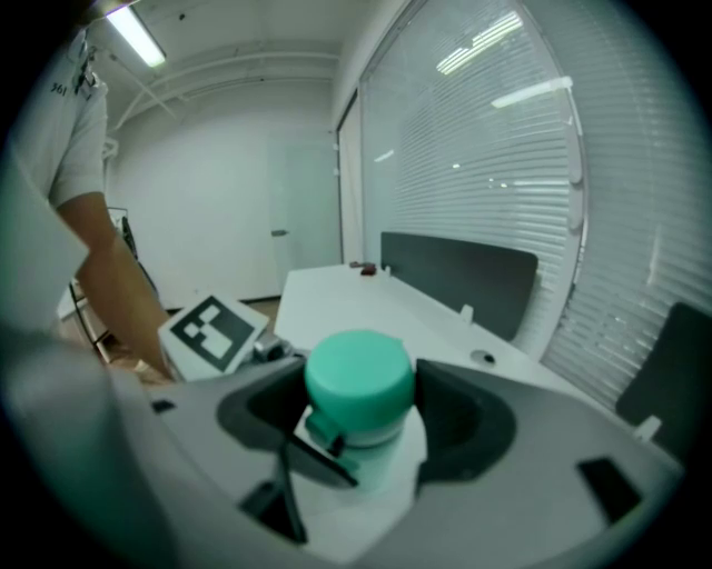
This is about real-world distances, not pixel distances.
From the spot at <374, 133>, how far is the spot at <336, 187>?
approx 4.0 feet
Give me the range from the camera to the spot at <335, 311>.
Looks like 2.0 feet.
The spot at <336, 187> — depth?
6.7 feet.
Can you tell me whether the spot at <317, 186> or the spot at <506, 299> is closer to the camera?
The spot at <506, 299> is the nearer one.
